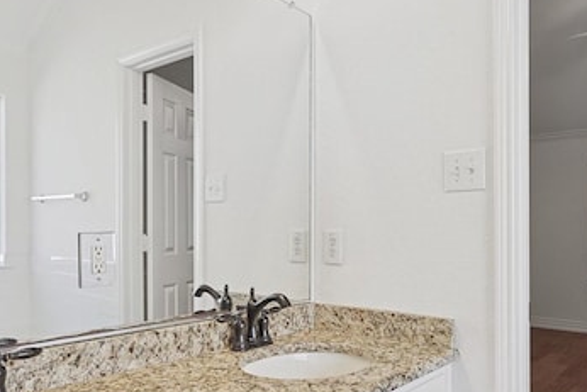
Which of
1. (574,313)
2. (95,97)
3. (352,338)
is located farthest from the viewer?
(574,313)

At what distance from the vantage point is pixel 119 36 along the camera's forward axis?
4.77ft

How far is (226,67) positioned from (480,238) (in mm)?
995

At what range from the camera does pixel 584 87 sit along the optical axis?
5.06 metres

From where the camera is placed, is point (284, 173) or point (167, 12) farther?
point (284, 173)

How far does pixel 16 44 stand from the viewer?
124 cm

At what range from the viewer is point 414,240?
1651mm

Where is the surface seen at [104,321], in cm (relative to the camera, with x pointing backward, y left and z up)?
(-134, 49, -33)

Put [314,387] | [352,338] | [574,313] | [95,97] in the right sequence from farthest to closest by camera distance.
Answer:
[574,313], [352,338], [95,97], [314,387]

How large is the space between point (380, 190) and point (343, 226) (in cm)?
20

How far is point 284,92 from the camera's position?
1928 millimetres

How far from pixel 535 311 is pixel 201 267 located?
5588 millimetres

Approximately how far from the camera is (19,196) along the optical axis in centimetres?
122

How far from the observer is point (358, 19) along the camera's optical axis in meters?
1.86

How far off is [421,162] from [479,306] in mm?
483

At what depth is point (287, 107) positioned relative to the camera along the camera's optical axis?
75.9 inches

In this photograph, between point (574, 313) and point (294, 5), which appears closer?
point (294, 5)

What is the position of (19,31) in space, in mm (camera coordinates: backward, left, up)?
(-1247, 635, 379)

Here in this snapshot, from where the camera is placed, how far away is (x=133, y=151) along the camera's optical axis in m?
1.49

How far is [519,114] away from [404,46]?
45 centimetres

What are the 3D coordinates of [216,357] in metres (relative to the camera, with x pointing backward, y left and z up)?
(-1.48, 0.22, -0.47)

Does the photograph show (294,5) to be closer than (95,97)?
No

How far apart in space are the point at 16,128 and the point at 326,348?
106cm
